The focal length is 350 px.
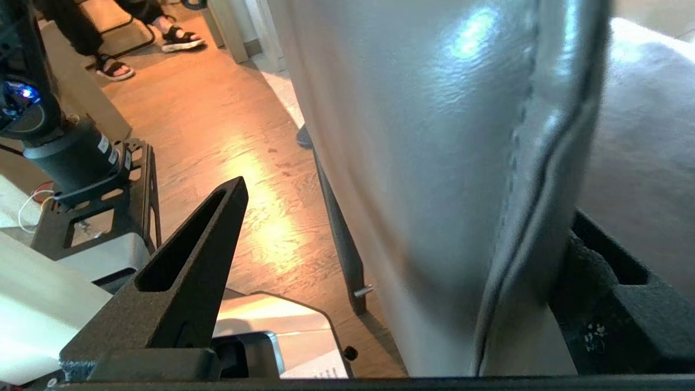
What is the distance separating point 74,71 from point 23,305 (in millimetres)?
1486

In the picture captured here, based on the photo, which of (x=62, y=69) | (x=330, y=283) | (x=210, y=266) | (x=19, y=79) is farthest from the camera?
(x=62, y=69)

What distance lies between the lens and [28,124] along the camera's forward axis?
38.7cm

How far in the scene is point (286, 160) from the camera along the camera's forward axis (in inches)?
49.06

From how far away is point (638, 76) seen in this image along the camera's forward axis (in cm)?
34.9

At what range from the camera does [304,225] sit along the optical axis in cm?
103.5

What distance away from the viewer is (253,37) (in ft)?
5.844

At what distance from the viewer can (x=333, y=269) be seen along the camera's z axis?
3.042 feet

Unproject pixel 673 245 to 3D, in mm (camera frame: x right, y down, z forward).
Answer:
(211, 31, 229)

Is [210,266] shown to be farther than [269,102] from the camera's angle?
No

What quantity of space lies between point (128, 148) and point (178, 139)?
1.006 meters

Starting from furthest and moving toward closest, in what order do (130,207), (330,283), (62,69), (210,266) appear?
1. (62,69)
2. (330,283)
3. (130,207)
4. (210,266)

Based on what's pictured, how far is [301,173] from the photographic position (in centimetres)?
118.8

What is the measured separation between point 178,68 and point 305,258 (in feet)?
5.120

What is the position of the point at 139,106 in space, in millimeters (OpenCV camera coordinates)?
(-1050, -454, 1739)

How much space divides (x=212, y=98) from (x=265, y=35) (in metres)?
0.403

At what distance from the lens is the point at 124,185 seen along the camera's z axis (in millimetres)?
496

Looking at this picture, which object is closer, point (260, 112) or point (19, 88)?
point (19, 88)

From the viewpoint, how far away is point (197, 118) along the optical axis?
1551 mm

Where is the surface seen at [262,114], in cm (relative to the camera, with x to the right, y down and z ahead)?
(-37.1, -34.9, 147.9)

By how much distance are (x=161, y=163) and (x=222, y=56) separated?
33.91 inches

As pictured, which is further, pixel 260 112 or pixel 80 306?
pixel 260 112

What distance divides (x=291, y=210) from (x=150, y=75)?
147.0 centimetres
